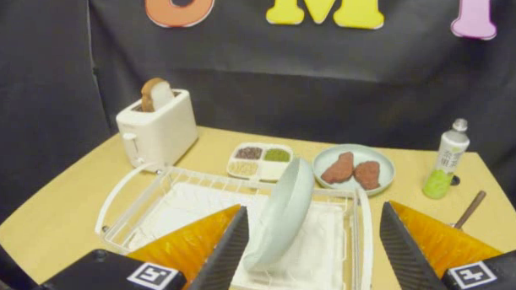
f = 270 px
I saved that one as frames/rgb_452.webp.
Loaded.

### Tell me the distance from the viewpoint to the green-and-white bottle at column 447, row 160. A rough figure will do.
around 17 in

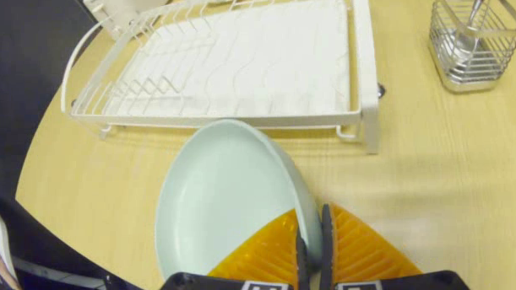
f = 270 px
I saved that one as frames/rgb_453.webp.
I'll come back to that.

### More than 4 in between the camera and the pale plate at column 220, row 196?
yes

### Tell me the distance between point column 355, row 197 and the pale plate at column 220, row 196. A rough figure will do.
around 4 in

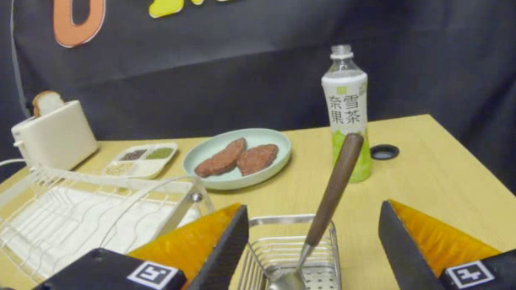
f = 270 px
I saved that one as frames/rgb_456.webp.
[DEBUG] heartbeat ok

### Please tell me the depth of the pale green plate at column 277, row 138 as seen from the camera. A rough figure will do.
around 21 in

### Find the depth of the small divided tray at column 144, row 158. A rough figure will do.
around 22 in

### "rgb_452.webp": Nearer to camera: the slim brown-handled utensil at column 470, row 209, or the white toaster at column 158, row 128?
the slim brown-handled utensil

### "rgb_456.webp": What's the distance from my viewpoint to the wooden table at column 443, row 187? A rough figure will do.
around 12 in

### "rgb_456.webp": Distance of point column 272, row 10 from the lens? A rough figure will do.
around 22 in

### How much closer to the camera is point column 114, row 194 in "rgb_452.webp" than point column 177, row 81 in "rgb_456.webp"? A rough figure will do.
11 in

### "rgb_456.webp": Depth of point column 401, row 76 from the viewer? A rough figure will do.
around 23 in

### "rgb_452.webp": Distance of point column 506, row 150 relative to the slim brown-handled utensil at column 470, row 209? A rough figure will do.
around 27 in

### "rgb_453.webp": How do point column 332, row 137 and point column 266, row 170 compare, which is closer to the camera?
point column 266, row 170

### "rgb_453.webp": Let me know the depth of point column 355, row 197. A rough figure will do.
around 9 in

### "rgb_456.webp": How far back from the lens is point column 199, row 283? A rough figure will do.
around 3 in

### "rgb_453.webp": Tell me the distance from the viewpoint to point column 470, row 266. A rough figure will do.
around 6 in

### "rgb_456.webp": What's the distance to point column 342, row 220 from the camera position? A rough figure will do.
around 12 in

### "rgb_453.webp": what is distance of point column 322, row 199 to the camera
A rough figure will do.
around 9 in

